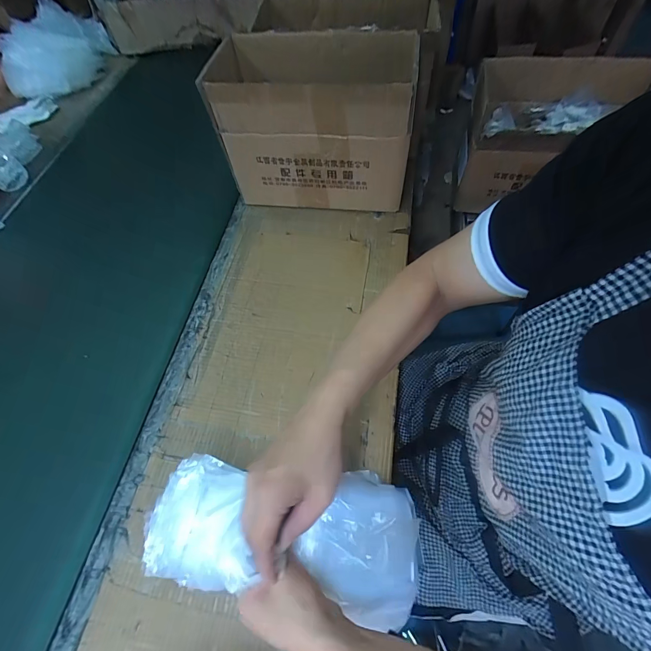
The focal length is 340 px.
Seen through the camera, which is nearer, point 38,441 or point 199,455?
point 199,455

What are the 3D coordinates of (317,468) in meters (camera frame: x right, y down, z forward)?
(-0.007, 0.120, 0.286)

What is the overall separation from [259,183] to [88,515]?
0.65 metres

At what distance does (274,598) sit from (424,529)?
26.4 cm

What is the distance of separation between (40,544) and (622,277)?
2.557ft

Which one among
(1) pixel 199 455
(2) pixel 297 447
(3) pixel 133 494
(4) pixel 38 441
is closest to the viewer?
(2) pixel 297 447

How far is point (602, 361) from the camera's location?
20.4cm

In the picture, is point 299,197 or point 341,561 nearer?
point 341,561

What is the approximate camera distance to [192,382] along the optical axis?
0.52 meters

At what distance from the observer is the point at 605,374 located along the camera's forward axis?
0.20m

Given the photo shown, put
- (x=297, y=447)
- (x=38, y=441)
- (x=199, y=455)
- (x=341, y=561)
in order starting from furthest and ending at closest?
(x=38, y=441) > (x=199, y=455) > (x=341, y=561) > (x=297, y=447)

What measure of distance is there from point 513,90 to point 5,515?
1.12 m

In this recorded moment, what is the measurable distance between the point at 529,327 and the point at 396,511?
24.1 cm

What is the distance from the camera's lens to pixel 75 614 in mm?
393

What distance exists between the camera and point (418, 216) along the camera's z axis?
978mm

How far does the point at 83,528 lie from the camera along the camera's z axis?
1.825 ft

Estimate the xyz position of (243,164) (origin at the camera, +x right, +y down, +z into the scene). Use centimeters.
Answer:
(-15.0, -29.5, 62.8)

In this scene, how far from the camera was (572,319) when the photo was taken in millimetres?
226

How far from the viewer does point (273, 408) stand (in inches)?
19.42

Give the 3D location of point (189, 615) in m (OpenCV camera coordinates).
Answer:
(-0.154, 0.326, 0.386)

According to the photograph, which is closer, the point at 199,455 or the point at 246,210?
the point at 199,455

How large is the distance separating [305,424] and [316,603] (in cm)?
15.4

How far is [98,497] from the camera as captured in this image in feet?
1.94
